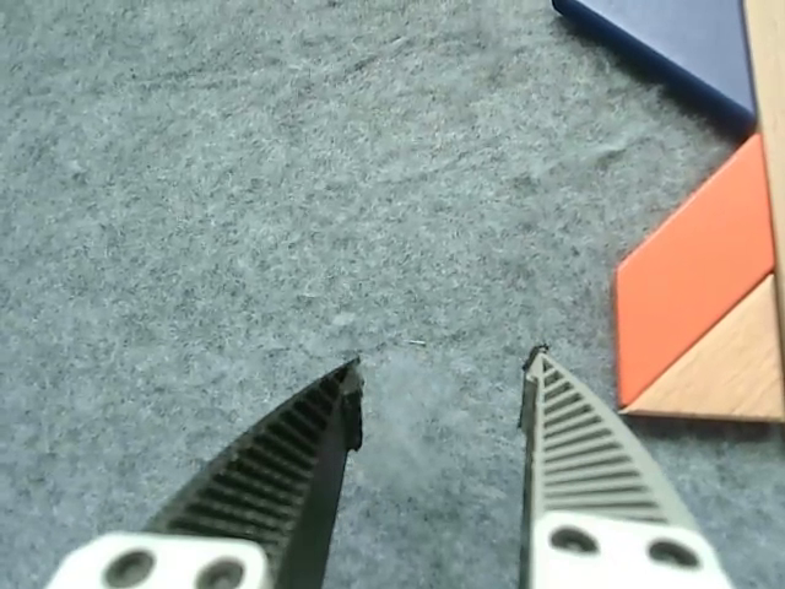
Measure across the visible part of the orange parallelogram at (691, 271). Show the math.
Actual size ~ 2.5 cm
Endpoints: (654, 233), (729, 310)
Size in the image = sqrt((729 - 654)**2 + (310 - 233)**2) = 107 px
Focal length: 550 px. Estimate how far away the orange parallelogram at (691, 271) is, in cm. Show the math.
Depth = focal length * actual size / size in the image = 550 * 2.5 / 107 = 12.9 cm
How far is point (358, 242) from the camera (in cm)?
16.8
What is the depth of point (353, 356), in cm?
16.1
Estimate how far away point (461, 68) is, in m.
0.17
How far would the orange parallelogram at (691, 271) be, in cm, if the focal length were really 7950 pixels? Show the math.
Depth = focal length * actual size / size in the image = 7950 * 2.5 / 107 = 185.7 cm
